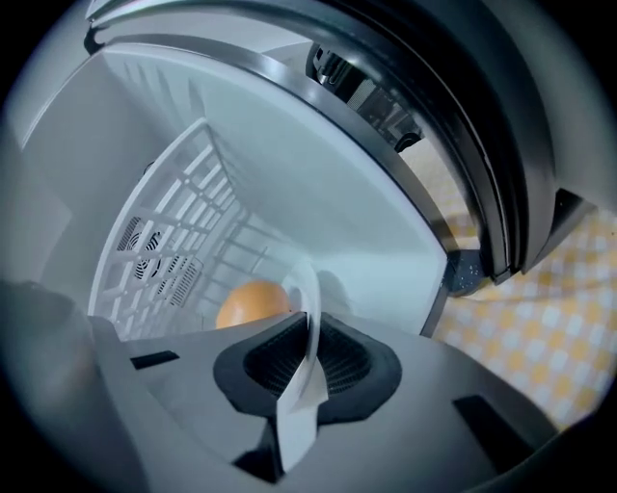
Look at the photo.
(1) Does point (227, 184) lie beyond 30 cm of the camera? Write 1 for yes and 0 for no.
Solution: 0
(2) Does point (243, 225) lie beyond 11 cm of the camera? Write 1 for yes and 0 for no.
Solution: 1
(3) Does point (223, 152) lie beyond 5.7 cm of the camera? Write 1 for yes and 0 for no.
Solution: 1
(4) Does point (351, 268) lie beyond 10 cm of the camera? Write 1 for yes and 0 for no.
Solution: 1
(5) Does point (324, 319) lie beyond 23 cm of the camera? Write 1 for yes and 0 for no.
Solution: 0
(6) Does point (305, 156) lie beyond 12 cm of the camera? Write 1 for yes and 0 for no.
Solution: 0
